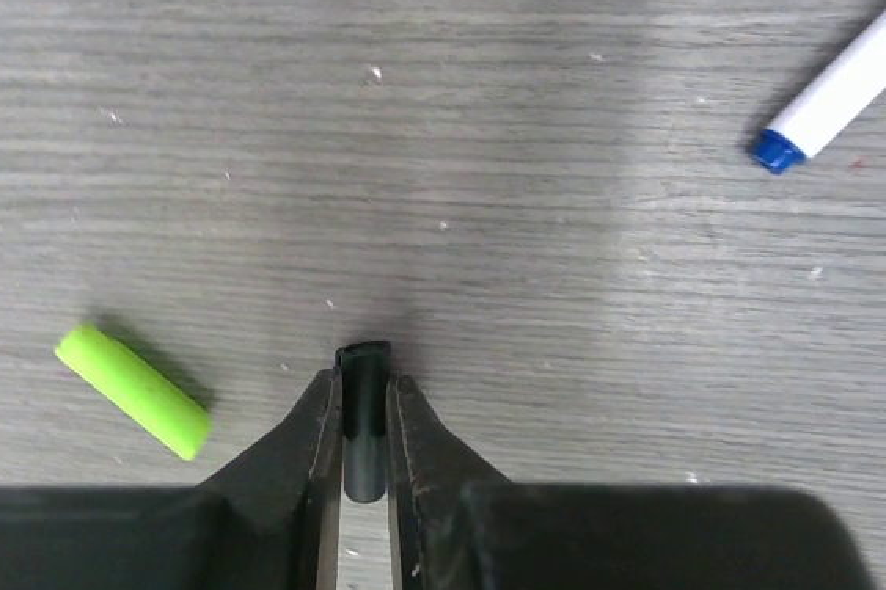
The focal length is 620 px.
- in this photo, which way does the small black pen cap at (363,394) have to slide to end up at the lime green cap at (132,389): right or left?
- left
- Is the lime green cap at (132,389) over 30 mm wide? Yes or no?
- no
